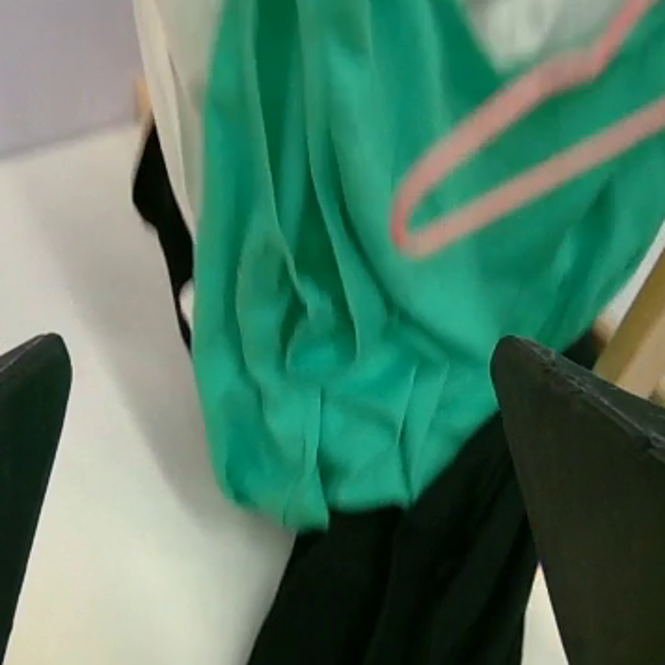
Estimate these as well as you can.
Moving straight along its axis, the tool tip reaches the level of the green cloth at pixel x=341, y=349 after 0.145 metres.
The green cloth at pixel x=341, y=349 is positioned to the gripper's right.
